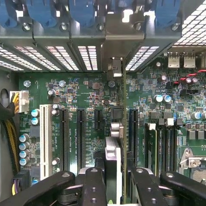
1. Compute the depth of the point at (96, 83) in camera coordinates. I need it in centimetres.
I'd estimate 20.1cm.
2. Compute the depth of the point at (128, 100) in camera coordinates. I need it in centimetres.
20.3cm.
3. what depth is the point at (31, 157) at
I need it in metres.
About 0.201m from the camera.
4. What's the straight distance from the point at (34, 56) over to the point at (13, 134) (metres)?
About 0.102m.
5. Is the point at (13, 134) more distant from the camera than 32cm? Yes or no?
no
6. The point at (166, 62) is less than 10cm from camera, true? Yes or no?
no
